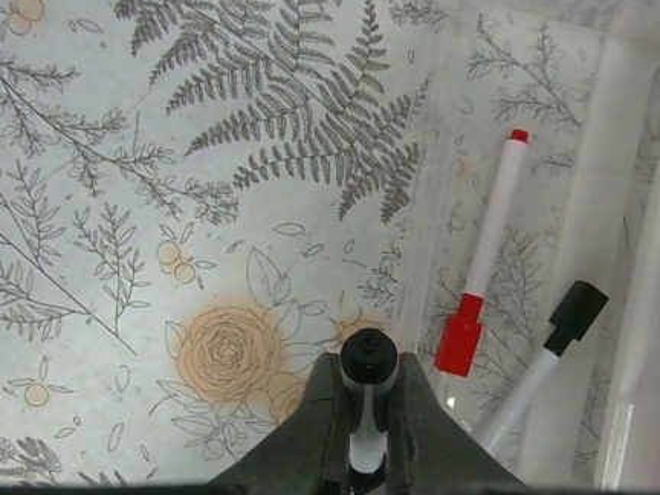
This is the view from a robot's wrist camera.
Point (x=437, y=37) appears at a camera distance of 284 millimetres.
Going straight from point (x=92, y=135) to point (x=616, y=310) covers 239 millimetres.
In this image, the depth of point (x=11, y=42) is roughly 262 millimetres.
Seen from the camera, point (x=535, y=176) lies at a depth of 292 millimetres.
